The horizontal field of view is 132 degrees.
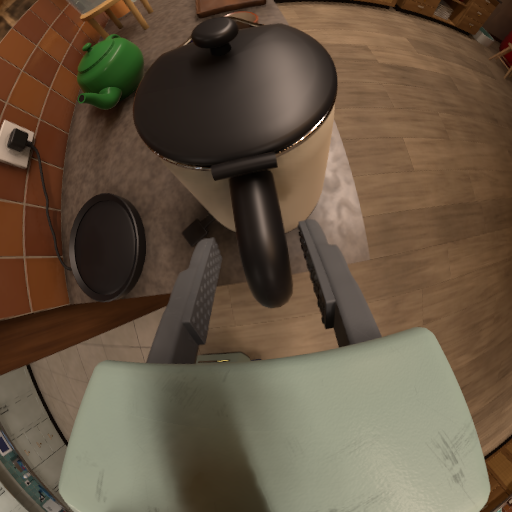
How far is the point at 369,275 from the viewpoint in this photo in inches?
43.40

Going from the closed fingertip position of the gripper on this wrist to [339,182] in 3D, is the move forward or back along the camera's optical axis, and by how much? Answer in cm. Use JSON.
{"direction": "forward", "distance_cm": 14.2}

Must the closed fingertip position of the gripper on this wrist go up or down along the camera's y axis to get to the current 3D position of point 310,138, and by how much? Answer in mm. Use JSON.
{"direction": "up", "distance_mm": 43}

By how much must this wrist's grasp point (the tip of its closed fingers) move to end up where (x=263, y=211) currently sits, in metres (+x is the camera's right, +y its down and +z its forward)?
(0.002, -0.005, -0.035)

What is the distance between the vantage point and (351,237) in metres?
0.275

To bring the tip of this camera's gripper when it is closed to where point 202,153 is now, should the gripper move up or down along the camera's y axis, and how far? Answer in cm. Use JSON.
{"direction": "up", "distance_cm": 3.1}

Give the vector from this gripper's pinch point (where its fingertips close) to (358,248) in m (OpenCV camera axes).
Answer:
(0.135, 0.005, 0.140)

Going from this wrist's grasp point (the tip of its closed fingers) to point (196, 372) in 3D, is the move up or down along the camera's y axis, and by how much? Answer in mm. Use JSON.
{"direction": "down", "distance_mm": 39}

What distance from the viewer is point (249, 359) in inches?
43.08

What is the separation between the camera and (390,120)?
1.063 m

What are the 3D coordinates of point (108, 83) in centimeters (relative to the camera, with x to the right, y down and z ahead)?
(-26.1, -30.5, 24.7)

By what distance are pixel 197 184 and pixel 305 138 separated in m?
0.066

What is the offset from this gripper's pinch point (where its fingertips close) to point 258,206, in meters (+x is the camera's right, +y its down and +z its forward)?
(0.000, -0.008, -0.035)

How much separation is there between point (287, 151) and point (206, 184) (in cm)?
4.9

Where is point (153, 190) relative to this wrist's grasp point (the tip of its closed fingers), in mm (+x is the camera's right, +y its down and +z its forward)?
(-160, -87, 176)

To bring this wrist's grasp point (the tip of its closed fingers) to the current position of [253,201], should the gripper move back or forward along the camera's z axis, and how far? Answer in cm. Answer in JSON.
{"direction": "back", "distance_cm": 3.5}

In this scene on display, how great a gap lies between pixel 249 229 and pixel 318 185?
115mm

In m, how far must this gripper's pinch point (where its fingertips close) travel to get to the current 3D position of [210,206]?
0.060

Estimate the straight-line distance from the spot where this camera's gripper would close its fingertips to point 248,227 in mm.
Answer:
35

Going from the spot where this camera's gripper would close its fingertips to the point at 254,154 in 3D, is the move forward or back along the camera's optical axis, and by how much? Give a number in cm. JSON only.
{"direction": "back", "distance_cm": 4.6}
